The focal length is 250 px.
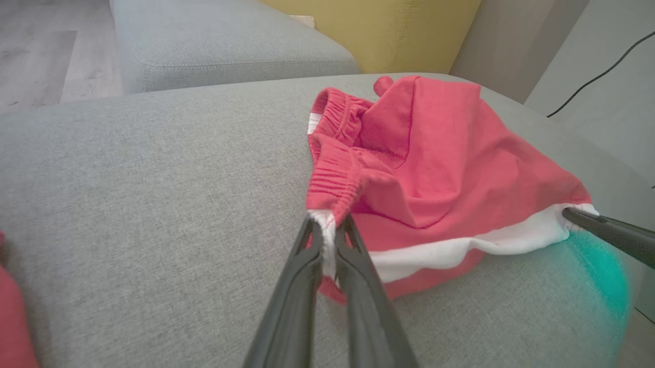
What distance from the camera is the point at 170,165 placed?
0.624ft

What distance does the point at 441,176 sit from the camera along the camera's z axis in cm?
15.3

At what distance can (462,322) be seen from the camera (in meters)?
0.151

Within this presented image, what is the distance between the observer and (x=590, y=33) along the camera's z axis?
69.4 cm

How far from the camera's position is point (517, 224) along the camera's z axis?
18.9 cm

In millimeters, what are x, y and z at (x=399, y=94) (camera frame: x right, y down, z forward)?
(51, -72, 178)

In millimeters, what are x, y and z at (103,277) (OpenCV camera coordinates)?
(-118, 43, 126)

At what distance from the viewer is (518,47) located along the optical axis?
26.51 inches

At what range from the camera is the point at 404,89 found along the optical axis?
177 millimetres

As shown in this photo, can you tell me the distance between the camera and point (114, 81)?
41.66 inches

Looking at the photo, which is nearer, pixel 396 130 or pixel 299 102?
pixel 396 130

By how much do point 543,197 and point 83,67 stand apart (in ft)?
5.691

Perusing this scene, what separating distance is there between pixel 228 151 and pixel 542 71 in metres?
1.064

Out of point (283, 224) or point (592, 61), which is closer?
point (283, 224)

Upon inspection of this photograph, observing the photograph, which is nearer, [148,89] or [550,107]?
[148,89]

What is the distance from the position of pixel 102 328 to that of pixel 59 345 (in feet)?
0.056

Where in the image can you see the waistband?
[332,179]

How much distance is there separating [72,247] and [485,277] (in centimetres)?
26.0
